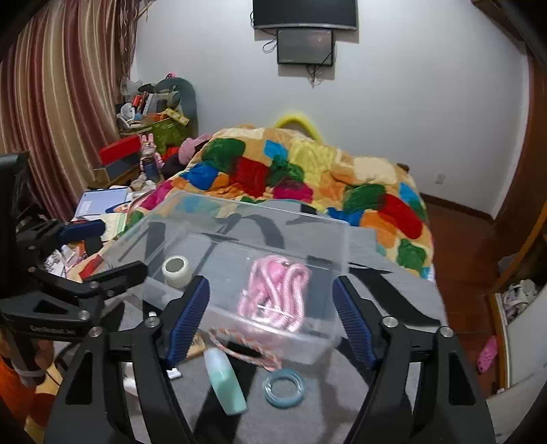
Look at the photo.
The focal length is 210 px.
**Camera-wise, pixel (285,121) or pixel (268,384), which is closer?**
pixel (268,384)

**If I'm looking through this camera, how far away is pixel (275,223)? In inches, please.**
11.1 in

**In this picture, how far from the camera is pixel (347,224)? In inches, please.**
9.6 in

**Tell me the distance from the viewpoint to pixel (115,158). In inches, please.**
37.0 in

